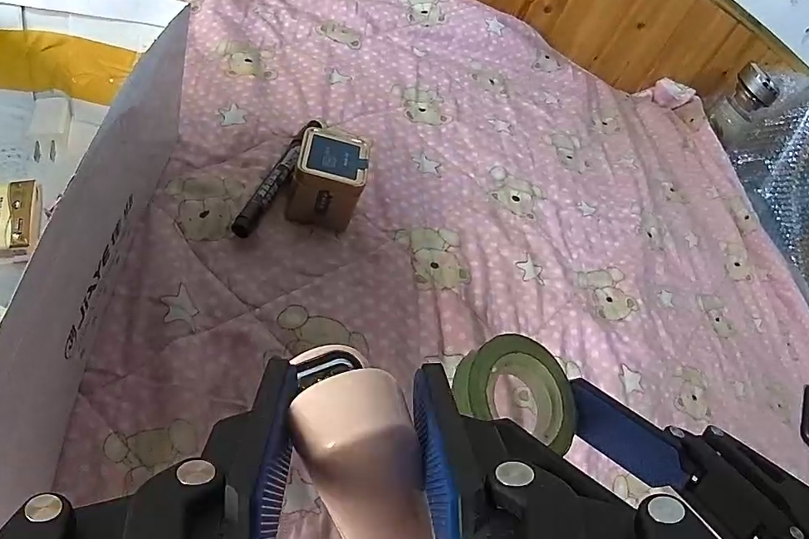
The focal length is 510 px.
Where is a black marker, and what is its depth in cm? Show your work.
Position in the image: (277, 178)
Endpoints: (236, 235), (318, 120)
Size in pixels = √((318 − 236)² + (235 − 120)²) = 141 px
Actual size ≈ 10.0 cm
Depth = focal length × actual size ÷ size in pixels = 510 × 10.0 ÷ 141 = 36.2 cm
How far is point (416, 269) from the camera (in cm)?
36.9
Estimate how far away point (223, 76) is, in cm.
43.3
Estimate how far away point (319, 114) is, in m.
0.438
